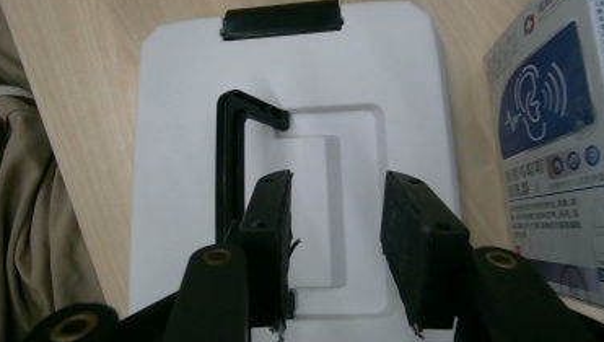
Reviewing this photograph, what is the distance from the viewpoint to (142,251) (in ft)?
0.627

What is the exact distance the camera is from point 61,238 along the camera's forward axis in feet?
0.992

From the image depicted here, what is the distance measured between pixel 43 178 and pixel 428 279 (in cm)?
36.9

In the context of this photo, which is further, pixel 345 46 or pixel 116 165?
pixel 116 165

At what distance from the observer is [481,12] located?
0.222 metres

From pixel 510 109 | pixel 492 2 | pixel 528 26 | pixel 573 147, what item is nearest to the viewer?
pixel 573 147

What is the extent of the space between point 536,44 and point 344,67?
91 mm

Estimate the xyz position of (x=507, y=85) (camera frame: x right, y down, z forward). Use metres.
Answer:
(0.111, -0.046, 0.189)

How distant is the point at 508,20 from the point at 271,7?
0.486 feet

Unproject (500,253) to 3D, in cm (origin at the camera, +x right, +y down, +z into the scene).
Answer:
(3.9, 1.6, 7.0)

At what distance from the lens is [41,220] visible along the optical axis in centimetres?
31.0

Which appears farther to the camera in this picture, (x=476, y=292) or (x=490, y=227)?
(x=490, y=227)

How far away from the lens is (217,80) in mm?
201

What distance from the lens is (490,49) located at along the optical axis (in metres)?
0.206

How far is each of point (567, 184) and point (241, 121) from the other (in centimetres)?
14.1

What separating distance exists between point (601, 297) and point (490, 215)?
0.076 m

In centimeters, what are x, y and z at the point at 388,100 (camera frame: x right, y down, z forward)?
(4.6, -3.8, 19.0)

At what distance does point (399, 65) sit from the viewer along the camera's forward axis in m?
0.192

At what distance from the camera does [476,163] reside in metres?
0.209

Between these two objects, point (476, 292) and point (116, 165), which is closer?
point (476, 292)

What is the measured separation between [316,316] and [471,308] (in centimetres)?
12.9

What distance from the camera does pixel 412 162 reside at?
18.4cm

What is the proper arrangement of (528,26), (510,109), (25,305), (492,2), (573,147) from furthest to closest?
1. (25,305)
2. (492,2)
3. (510,109)
4. (528,26)
5. (573,147)
